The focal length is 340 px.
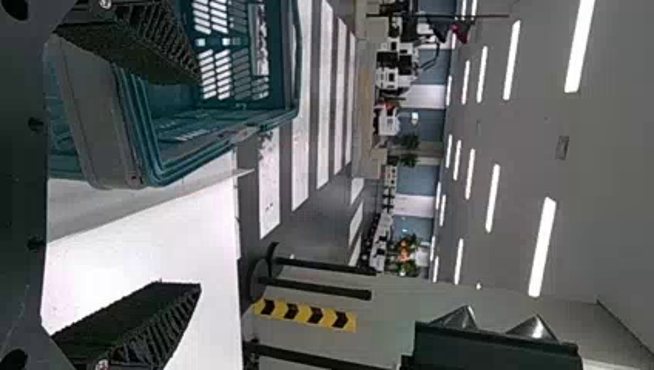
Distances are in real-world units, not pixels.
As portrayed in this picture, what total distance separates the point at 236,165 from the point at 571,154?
10.822 feet

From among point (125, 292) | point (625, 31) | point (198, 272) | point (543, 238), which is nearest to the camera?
point (125, 292)

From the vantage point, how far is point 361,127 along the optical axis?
272.84 inches

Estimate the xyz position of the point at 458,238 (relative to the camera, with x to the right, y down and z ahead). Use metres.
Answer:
(3.432, 1.430, 8.699)

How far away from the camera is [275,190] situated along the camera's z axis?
112.29 inches

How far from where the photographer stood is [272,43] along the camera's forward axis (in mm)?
421

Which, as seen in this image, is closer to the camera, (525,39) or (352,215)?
(525,39)

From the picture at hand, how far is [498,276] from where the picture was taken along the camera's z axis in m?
5.245

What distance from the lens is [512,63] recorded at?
5507 millimetres

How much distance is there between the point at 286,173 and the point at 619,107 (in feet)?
9.210

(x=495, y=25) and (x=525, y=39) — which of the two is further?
(x=495, y=25)

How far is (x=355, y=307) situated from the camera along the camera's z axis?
2580mm

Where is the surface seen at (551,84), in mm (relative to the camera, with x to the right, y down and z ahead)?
(2701, -1201, 3994)

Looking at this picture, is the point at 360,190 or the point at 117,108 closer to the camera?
the point at 117,108

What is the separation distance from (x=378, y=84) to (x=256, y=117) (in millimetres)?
8853

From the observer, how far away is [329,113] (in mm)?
4457

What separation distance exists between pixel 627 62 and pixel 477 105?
18.319 feet

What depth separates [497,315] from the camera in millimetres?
2517

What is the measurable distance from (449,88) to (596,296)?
33.928ft

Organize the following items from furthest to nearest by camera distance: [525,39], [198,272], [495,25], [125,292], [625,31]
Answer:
[495,25]
[525,39]
[625,31]
[198,272]
[125,292]

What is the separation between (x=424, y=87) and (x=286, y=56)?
41.724ft

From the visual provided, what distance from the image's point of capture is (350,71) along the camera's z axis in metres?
5.778

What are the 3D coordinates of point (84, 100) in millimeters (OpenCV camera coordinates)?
(-142, -48, 193)
